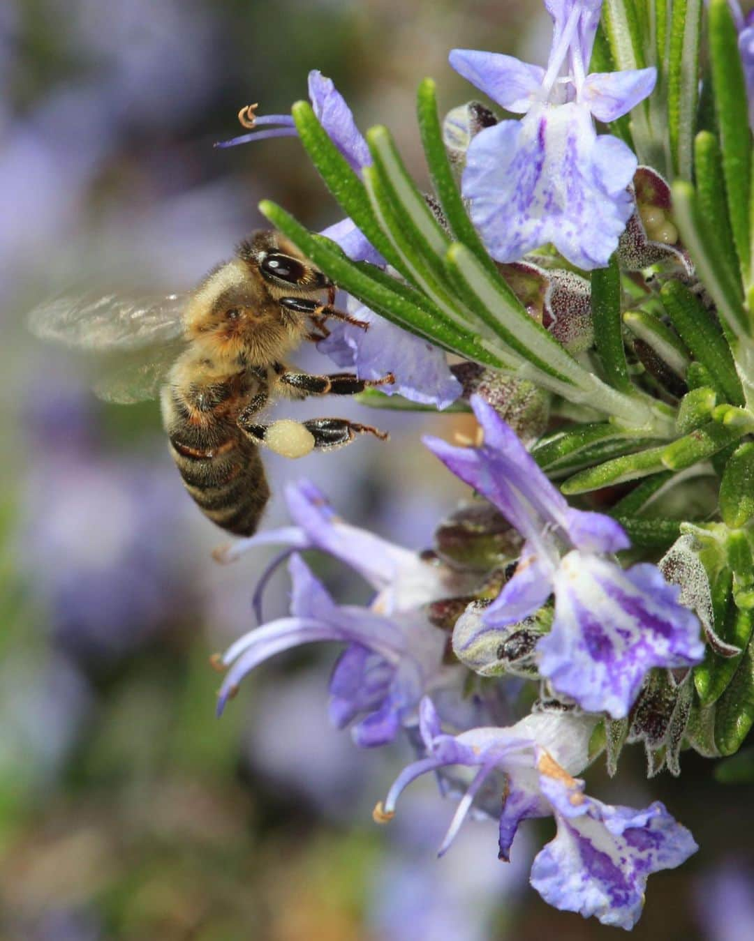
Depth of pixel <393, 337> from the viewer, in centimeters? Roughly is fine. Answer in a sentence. The camera is separated from pixel <393, 337> by 8 centimeters.
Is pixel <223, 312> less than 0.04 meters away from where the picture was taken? no
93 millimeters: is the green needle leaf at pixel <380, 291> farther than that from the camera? no
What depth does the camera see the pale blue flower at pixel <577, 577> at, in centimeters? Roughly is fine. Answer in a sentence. From the viewpoint of this photo, the pale blue flower at pixel <577, 577> is 7 centimeters away.
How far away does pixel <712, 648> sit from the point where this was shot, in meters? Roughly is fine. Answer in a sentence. The estimated depth of pixel <712, 648> from the camera is 0.07 meters.
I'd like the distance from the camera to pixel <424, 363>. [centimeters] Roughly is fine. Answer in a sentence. Relative to the camera, pixel <424, 363> sits at a depth of 8 centimeters.
